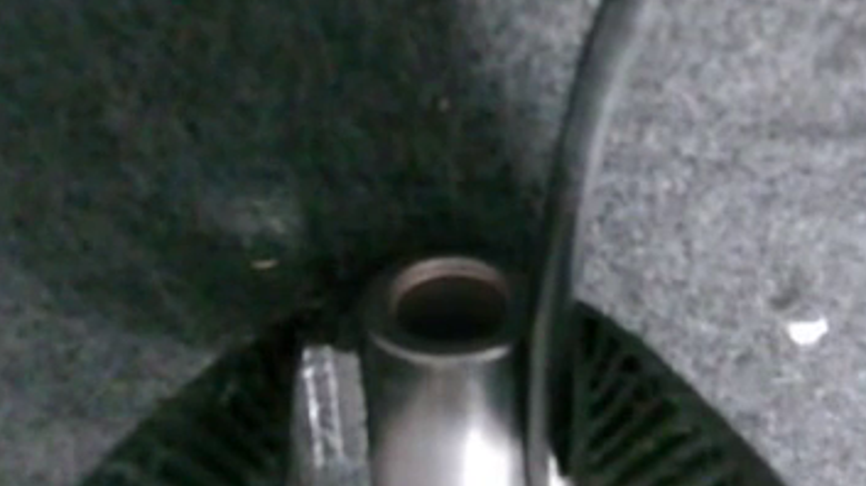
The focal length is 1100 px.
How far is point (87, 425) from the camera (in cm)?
16.0
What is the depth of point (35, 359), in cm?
15.3
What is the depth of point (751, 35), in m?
0.131
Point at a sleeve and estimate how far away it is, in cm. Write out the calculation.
Position in the image: (442, 470)
Opposite edges: (368, 429), (520, 427)
Span in pixels = sqrt((520 - 368)^2 + (429 - 427)^2) = 152 px
Real span ≈ 1.7 cm
Distance = focal length * real span / span in pixels = 1100 * 1.7 / 152 = 12.3 cm
